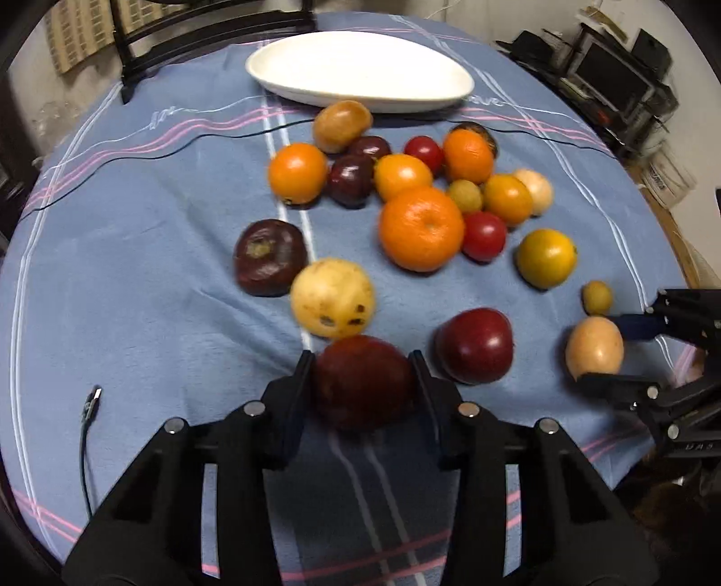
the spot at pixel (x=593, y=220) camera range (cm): 20
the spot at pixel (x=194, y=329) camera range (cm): 12
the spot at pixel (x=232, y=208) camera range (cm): 16
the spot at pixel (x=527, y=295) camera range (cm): 16
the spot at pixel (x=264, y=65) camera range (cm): 23
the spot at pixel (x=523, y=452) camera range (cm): 6
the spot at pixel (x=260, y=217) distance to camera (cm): 16
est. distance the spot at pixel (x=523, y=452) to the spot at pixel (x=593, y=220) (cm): 26
